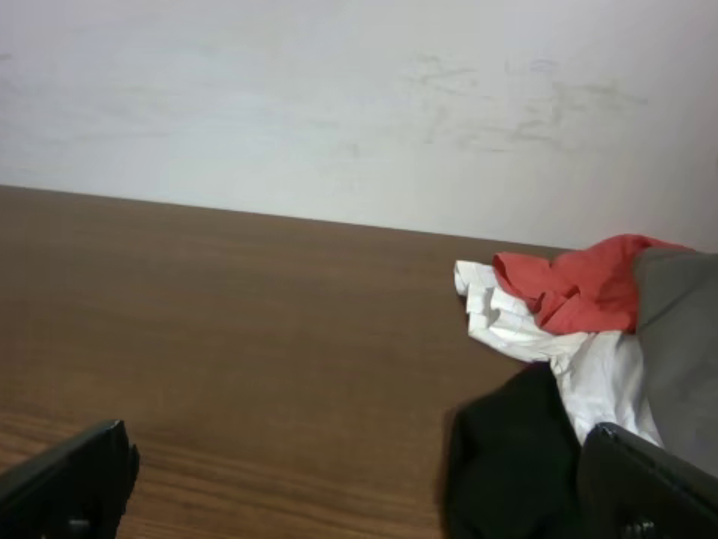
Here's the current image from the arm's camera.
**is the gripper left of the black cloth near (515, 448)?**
Yes.

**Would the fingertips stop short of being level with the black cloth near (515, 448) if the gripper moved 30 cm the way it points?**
No.

